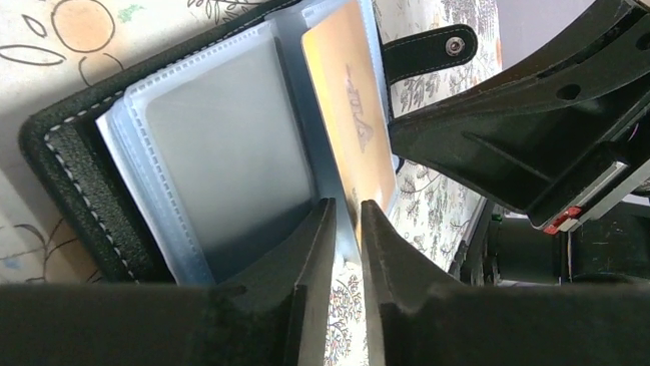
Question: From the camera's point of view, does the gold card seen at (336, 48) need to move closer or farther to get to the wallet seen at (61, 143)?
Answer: closer

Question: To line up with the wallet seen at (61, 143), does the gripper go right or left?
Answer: left

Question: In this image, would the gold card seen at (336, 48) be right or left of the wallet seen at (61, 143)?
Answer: right

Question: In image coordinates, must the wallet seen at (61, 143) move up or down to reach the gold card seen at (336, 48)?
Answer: up

